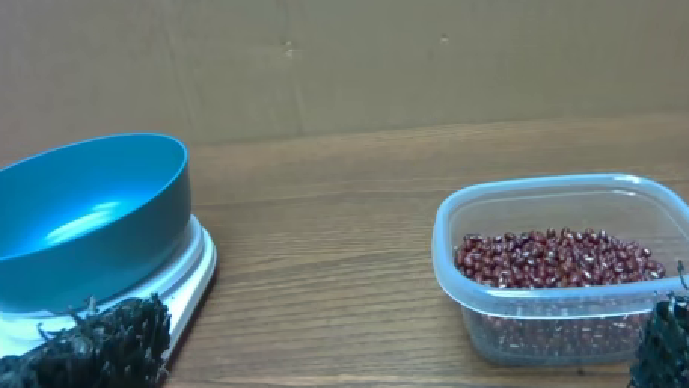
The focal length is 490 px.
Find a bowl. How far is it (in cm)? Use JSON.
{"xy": [545, 326], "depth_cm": 26.4}
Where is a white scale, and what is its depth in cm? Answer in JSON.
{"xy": [2, 335], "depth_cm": 32.9}
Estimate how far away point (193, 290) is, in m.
0.36
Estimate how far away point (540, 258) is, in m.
0.31
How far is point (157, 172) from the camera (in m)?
0.41
